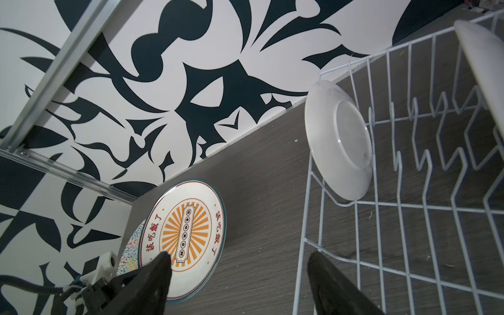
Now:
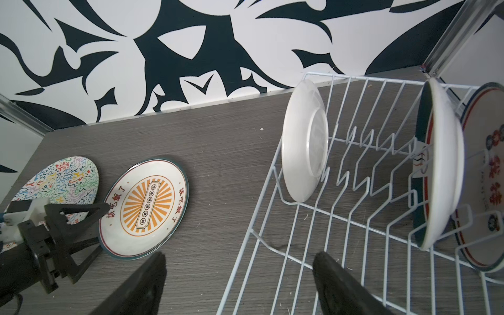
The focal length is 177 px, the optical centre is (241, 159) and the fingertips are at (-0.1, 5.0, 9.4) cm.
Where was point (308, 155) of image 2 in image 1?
[344, 150]
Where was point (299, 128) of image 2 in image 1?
[324, 127]
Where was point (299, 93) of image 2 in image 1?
[314, 96]
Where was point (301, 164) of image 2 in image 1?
[339, 161]
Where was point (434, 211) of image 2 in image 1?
out of view
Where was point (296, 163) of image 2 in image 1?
[333, 162]
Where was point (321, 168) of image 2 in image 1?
[368, 158]
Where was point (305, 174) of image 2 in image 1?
[349, 169]
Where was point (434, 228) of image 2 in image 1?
out of view
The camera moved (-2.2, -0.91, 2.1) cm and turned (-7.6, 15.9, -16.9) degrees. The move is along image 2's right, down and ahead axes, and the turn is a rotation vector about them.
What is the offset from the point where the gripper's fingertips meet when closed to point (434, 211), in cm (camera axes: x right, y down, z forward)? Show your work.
In image 1: out of view, so can't triangulate
Estimated depth ≈ 16.3 cm
Right of the camera ≈ 17.9 cm
Down from the camera ≈ 4.5 cm
Offset = (right, down, depth) - fingertips = (17.9, 4.5, 16.3) - (-0.1, 5.0, 9.4) = (18.0, -0.5, 6.9) cm
Would the fingertips close on that exact spot? no
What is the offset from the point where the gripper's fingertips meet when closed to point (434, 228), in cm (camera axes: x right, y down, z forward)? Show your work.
In image 1: out of view, so can't triangulate
Estimated depth ≈ 16.9 cm
Right of the camera ≈ 18.5 cm
Down from the camera ≈ 6.1 cm
Offset = (right, down, depth) - fingertips = (18.5, 6.1, 16.9) - (-0.1, 5.0, 9.4) = (18.6, 1.1, 7.5) cm
Would the fingertips close on that exact spot? no
